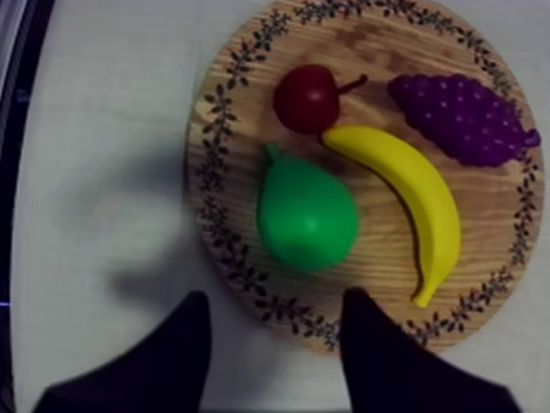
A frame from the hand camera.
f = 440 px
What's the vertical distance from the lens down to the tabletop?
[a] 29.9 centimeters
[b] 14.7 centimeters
[a] 29.9 centimeters
